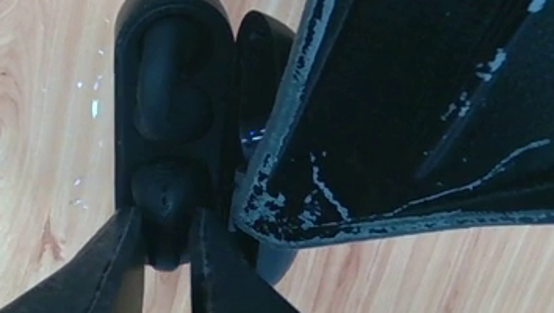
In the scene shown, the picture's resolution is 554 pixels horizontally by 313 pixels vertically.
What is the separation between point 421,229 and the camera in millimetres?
110

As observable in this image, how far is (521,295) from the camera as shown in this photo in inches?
16.94

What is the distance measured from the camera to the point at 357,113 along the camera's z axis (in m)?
0.102

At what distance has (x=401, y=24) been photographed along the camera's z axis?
0.298ft

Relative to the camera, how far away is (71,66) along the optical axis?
0.974 ft

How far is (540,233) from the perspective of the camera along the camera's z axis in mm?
416

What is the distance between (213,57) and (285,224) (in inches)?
1.49

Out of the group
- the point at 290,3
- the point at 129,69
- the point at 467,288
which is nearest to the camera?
the point at 129,69

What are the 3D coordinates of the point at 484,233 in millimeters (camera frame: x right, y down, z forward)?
(116, 44, 404)

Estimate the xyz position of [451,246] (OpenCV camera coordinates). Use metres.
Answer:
(0.097, 0.051, 0.400)

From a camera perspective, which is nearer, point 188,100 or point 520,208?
point 520,208

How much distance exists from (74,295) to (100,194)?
0.240 meters

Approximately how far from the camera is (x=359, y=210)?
11.2 centimetres

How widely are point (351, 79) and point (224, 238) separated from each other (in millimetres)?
40

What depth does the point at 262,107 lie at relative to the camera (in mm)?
132

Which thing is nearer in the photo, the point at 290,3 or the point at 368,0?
the point at 368,0

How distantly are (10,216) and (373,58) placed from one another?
26.5 cm

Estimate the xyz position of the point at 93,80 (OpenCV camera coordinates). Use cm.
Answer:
(-8.5, -3.5, 30.2)

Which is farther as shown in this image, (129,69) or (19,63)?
(19,63)

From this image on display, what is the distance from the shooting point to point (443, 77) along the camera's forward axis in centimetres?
9.3

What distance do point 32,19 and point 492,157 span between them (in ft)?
0.785

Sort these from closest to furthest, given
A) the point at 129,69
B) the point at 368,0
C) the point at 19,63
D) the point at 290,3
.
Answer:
the point at 368,0, the point at 129,69, the point at 19,63, the point at 290,3

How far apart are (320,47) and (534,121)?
0.029 m
